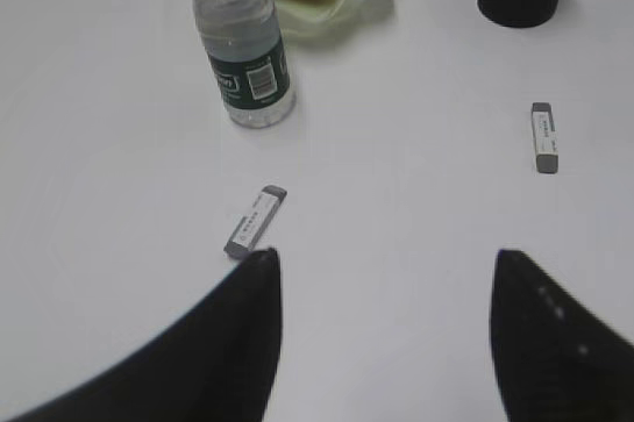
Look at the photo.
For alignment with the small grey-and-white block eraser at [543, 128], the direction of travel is right.
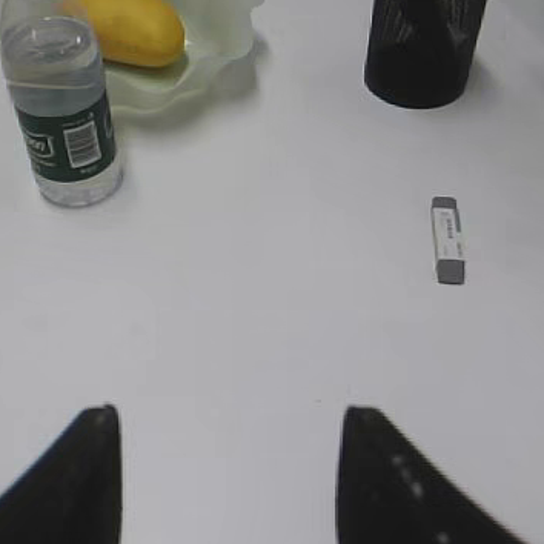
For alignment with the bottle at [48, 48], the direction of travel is left.
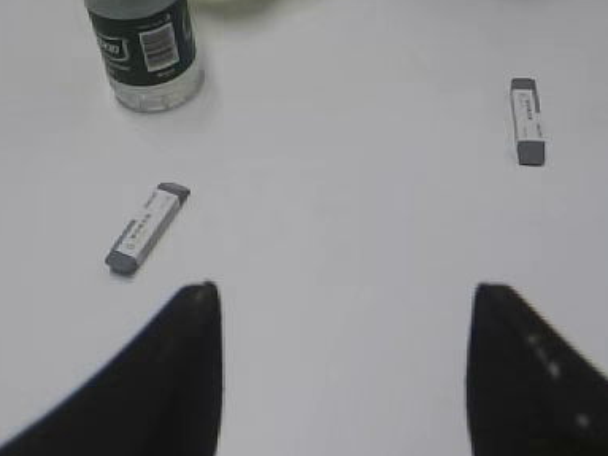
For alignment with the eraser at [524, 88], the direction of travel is right.
